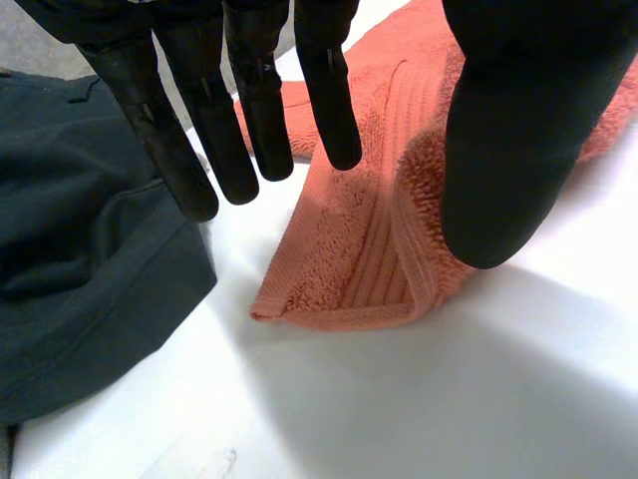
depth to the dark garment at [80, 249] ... 226 millimetres
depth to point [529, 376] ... 145 millimetres
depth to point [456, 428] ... 142 millimetres
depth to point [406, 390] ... 156 millimetres
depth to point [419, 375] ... 158 millimetres
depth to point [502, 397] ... 143 millimetres
